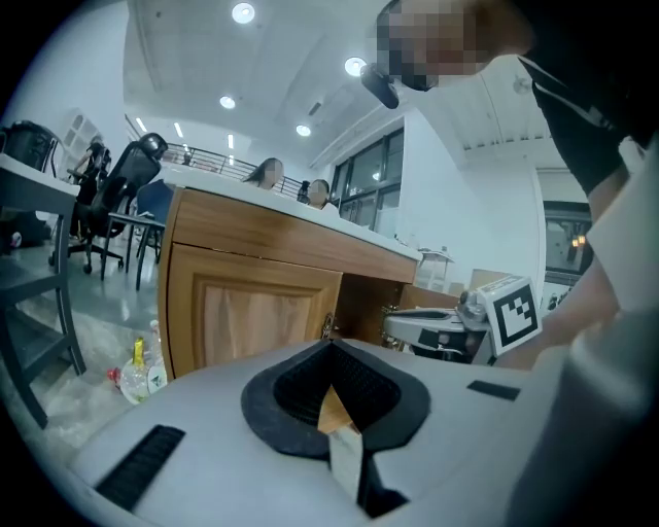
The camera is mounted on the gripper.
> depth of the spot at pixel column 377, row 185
3.71 m.
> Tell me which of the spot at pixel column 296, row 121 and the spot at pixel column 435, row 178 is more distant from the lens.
The spot at pixel column 296, row 121.
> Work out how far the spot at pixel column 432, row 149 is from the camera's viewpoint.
2.27 m.
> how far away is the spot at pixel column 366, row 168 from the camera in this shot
4.39 m.
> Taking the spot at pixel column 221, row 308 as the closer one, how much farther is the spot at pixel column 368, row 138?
3.75 m.
